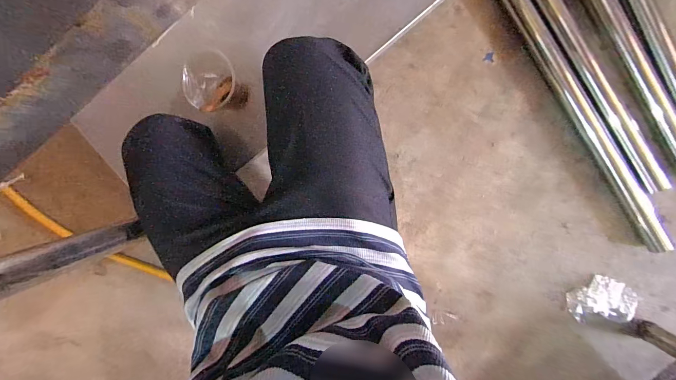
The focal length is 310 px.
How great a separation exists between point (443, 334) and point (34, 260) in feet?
2.702

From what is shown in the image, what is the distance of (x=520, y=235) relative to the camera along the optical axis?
811 millimetres

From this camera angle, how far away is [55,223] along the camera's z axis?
0.855m

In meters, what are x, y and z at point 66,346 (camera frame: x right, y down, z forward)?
(-0.774, 0.447, 0.896)

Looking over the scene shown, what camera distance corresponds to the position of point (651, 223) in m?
0.744

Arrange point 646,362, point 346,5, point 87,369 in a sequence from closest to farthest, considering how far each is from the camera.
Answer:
point 346,5 < point 646,362 < point 87,369

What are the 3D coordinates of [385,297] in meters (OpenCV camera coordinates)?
(0.054, 0.122, 0.356)

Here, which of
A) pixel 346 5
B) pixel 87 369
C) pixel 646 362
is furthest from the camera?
pixel 87 369

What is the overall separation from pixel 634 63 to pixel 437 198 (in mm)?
562

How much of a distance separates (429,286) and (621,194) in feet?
1.661

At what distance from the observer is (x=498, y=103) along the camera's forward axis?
764 millimetres

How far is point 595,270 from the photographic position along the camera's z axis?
811 millimetres

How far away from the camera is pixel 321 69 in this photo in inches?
18.21

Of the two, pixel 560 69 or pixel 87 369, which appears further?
pixel 87 369

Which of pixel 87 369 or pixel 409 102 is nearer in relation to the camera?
pixel 409 102

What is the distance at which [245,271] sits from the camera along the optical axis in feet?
1.373

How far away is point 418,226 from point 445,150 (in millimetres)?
202

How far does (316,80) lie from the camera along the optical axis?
18.36 inches

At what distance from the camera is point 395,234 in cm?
48.9

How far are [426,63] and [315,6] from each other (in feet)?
0.985

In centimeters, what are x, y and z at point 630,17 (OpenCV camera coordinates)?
(68.6, -40.4, 73.7)

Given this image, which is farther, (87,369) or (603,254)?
(87,369)

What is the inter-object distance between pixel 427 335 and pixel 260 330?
23.0 cm
